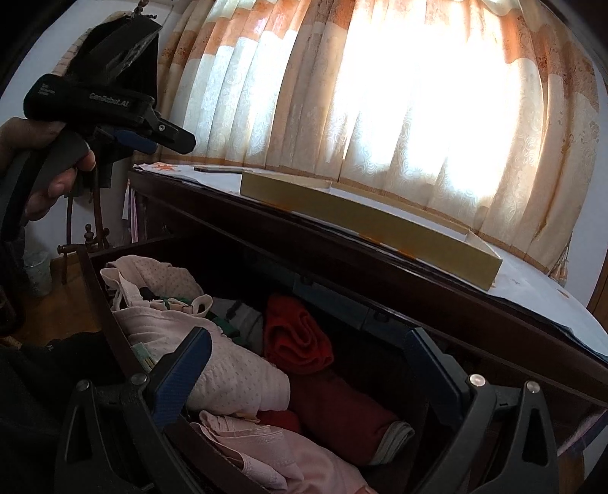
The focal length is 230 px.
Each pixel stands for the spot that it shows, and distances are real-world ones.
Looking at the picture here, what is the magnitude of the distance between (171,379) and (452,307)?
0.554 ft

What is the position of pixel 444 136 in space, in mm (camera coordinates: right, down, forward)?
(386, -347, 501)

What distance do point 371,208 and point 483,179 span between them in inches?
22.31

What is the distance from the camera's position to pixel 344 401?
0.15 meters

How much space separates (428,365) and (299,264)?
142 millimetres

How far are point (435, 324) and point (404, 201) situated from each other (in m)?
0.56

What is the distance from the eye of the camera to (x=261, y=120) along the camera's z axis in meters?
0.78

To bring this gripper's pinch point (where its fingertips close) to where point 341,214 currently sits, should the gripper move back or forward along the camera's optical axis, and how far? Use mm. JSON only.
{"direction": "forward", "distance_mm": 59}

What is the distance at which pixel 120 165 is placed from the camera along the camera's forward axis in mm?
1048

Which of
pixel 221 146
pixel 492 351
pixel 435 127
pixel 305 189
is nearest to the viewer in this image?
pixel 492 351

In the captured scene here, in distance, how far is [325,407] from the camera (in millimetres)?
145

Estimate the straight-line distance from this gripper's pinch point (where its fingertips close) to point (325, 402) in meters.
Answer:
0.07

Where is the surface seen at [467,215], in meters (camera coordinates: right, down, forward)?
(0.452, -0.128, 0.535)

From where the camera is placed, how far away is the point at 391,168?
0.61 meters

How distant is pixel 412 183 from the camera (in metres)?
0.60

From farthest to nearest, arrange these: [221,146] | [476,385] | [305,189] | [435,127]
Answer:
1. [221,146]
2. [435,127]
3. [305,189]
4. [476,385]

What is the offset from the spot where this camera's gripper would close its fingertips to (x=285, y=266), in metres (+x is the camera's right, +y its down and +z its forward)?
(-0.020, -0.032, 0.083)

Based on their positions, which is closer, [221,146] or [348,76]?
[348,76]

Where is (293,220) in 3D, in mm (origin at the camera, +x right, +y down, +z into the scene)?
(-11, -35, 204)

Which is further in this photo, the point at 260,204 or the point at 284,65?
the point at 284,65

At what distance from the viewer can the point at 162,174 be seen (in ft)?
1.05

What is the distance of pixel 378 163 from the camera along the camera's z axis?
0.63m

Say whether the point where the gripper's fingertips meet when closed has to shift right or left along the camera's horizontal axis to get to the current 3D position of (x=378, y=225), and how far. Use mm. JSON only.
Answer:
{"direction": "right", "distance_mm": 55}

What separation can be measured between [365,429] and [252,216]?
8.09 inches

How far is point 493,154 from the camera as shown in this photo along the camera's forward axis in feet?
1.45

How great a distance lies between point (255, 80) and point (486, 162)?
0.87 m
